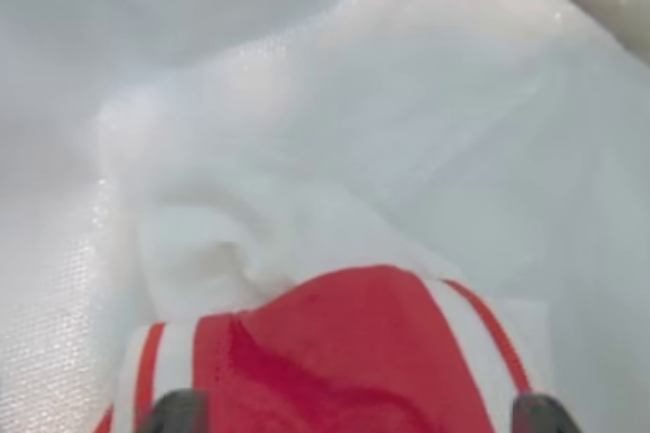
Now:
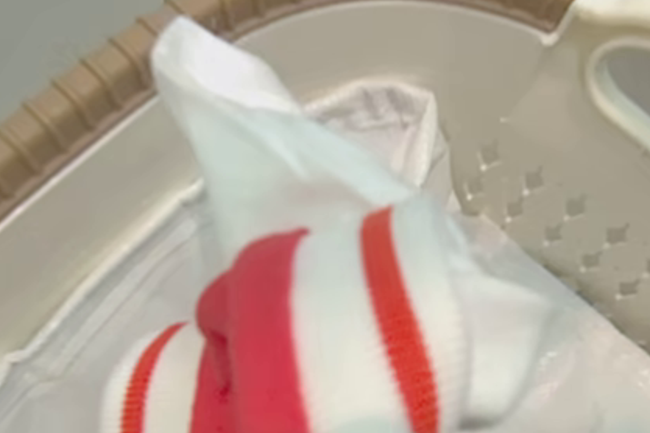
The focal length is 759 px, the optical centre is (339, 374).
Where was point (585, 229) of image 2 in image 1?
out of view
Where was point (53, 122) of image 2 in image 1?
out of view
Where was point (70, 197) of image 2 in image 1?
out of view
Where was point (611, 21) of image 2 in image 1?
out of view
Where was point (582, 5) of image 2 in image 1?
out of view
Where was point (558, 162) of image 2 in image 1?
out of view
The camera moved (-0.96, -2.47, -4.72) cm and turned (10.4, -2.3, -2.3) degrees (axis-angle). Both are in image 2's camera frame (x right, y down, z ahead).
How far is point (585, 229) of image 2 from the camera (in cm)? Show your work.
Match in image 1: out of view, so can't triangulate
Depth ~ 19.4 cm
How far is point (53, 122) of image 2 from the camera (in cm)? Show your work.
Match in image 1: out of view, so can't triangulate
Depth ~ 13.5 cm
